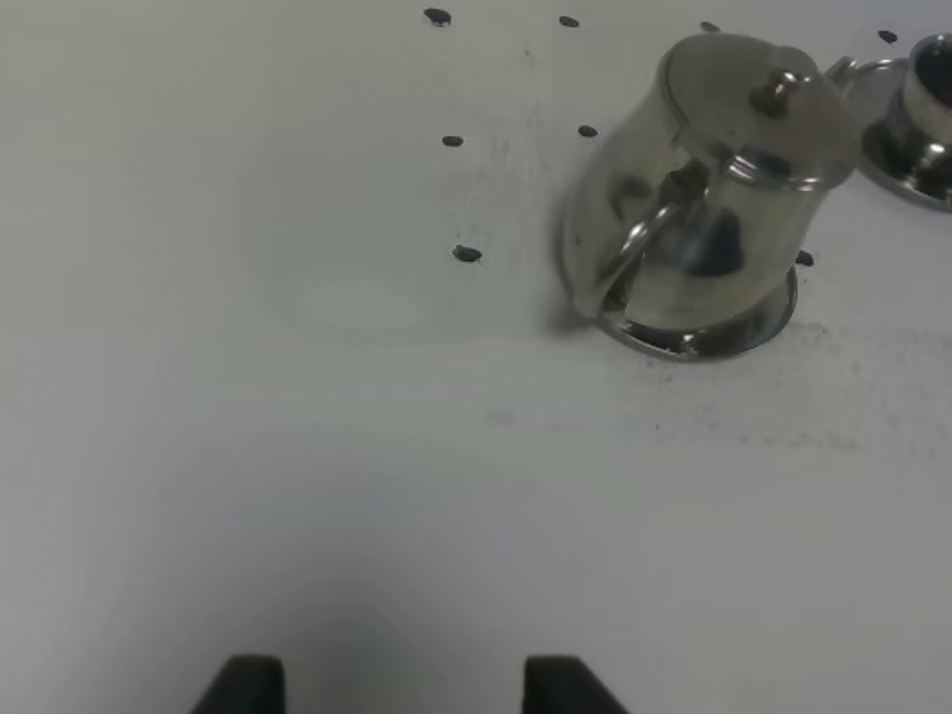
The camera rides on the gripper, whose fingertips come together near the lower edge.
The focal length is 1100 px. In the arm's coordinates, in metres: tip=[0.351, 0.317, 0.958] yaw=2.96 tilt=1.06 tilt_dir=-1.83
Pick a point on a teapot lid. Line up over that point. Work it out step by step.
Teapot lid: pixel (756, 106)
Where the gripper would land: below the picture
Error right in the picture ≈ 0.136 m
Error up in the picture ≈ 0.250 m
Picture right, in the arm's axes = (cos(yaw), sin(yaw)) = (cos(2.96), sin(2.96)) = (-0.984, 0.181)
Picture up, in the arm's axes = (-sin(yaw), cos(yaw)) = (-0.181, -0.984)
Move = error right · picture right + error up · picture up = 0.136 · (-0.984, 0.181) + 0.250 · (-0.181, -0.984) = (-0.179, -0.221) m
Target = tip + move = (0.351, 0.317) + (-0.179, -0.221) = (0.172, 0.096) m
Distance to move = √((-0.179)² + (-0.221)²) = 0.284 m
Lined up to begin with (within 0.02 m)? 0.284 ≥ 0.02, so no
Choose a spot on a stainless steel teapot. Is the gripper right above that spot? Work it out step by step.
Stainless steel teapot: pixel (691, 209)
Where the gripper would land: below the picture
Error right in the picture ≈ 0.121 m
Error up in the picture ≈ 0.231 m
Picture right, in the arm's axes = (cos(yaw), sin(yaw)) = (cos(2.96), sin(2.96)) = (-0.984, 0.181)
Picture up, in the arm's axes = (-sin(yaw), cos(yaw)) = (-0.181, -0.984)
Move = error right · picture right + error up · picture up = 0.121 · (-0.984, 0.181) + 0.231 · (-0.181, -0.984) = (-0.161, -0.205) m
Target = tip + move = (0.351, 0.317) + (-0.161, -0.205) = (0.190, 0.112) m
Distance to move = √((-0.161)² + (-0.205)²) = 0.261 m
Lined up (within 0.02 m)? 0.261 ≥ 0.02, so no
